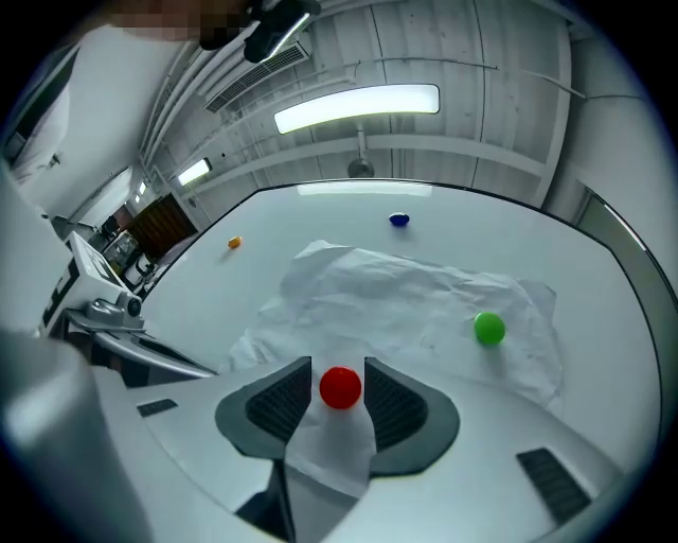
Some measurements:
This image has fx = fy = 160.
Could you check which is nearer to the camera, point <279, 198> or the blue magnet? If something is missing from the image, reply "N/A".
The blue magnet.
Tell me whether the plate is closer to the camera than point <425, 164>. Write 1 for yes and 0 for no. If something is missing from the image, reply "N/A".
N/A
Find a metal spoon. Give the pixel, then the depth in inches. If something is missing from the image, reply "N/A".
N/A
